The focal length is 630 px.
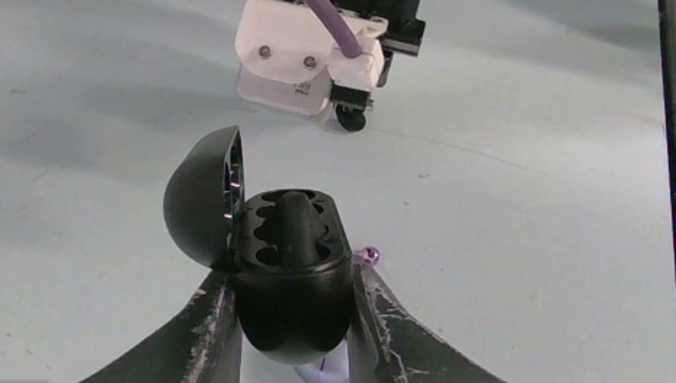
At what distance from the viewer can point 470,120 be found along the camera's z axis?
469 mm

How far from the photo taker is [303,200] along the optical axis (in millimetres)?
137

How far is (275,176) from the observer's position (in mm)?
417

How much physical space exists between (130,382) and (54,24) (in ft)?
1.413

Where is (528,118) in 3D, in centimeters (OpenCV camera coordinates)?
(14.3, -5.5, 47.9)

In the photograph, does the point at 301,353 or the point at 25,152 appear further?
the point at 25,152

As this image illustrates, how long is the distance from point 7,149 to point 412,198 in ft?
0.877

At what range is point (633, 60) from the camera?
1.734 ft

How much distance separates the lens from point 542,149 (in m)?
0.468

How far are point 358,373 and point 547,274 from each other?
1.118 ft

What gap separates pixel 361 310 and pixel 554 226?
1.163ft

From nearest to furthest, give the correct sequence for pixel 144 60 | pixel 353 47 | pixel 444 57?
pixel 353 47 → pixel 144 60 → pixel 444 57

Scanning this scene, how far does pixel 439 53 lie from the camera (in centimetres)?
49.4

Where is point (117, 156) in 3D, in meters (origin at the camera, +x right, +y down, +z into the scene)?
(-0.145, -0.023, 0.403)

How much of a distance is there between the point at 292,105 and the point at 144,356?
192mm

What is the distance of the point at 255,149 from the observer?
1.394 ft

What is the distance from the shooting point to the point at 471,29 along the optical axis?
511 millimetres

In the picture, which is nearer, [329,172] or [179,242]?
[179,242]

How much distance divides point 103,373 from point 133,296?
297mm

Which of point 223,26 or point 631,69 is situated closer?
point 223,26

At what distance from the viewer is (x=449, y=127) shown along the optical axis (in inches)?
18.18

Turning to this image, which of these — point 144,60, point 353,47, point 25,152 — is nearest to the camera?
point 353,47

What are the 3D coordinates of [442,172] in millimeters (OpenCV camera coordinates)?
(73, -13, 443)
